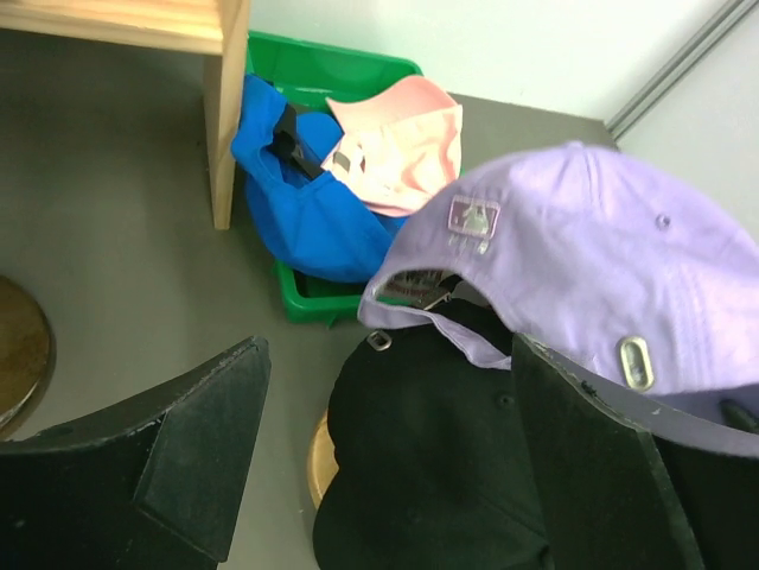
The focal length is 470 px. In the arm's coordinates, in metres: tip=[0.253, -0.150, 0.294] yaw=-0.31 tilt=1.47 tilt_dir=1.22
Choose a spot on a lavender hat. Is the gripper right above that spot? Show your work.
Lavender hat: at (597, 254)
Where the gripper would land: (258, 493)
Gap right in the picture: about 0.092 m
Gap up in the picture: about 0.055 m
Picture right, in the arm's axes = (cos(yaw), sin(yaw)) = (cos(-0.31), sin(-0.31)) = (0.952, -0.305)
Picture up, in the arm's axes = (-sin(yaw), cos(yaw)) = (0.305, 0.952)
Move = gap right * picture right + gap up * picture up = 0.092 * (0.952, -0.305) + 0.055 * (0.305, 0.952) = (0.104, 0.024) m
New position = tip + move = (0.253, -0.150) + (0.104, 0.024) = (0.357, -0.126) m
Distance to move = sqrt(0.104^2 + 0.024^2) = 0.107 m
Lined up (within 0.02 m)? 0.107 >= 0.02, so no
